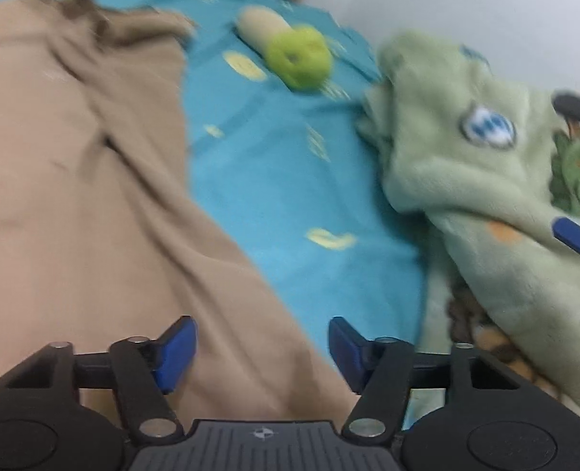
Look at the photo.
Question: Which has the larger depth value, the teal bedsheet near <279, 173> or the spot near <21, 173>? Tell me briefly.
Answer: Farther: the teal bedsheet

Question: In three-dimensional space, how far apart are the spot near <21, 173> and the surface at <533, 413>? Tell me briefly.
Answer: roughly 11.4 in

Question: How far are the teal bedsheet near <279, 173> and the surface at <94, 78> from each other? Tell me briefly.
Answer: Looks like 8.3 in.

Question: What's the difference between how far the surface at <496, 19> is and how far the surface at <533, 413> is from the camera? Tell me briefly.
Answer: 26.1 in, approximately.

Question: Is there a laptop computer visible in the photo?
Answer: No

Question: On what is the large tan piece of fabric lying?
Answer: On a blue patterned sheet

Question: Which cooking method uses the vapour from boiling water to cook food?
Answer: Steaming

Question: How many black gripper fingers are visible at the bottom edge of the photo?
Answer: There are two black gripper fingers.

